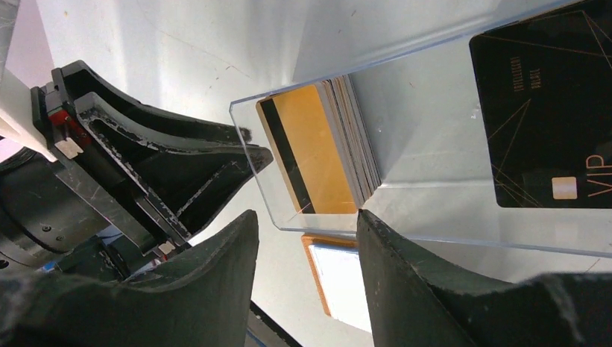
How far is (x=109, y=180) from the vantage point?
0.163m

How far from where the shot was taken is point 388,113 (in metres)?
0.210

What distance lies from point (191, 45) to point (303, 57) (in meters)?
0.126

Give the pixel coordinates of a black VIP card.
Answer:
(556, 116)

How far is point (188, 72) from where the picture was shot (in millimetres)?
314

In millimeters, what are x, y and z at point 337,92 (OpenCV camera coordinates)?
(20, -50, 200)

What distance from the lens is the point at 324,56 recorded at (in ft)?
0.721

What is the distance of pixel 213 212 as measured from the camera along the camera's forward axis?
0.213m

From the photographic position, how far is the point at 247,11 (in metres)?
0.242

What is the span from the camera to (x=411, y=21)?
17.9cm

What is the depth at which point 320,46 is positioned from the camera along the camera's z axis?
0.718 ft

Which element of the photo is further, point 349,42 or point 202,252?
point 349,42

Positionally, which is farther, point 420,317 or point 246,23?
point 246,23

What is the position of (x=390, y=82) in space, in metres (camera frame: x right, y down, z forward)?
(0.053, -0.057, 0.200)

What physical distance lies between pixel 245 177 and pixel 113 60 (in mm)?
288

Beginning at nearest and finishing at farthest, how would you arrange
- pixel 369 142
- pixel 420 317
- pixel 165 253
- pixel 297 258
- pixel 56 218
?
1. pixel 420 317
2. pixel 56 218
3. pixel 165 253
4. pixel 369 142
5. pixel 297 258

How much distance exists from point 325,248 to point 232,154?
0.137 meters

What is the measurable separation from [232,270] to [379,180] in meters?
0.160
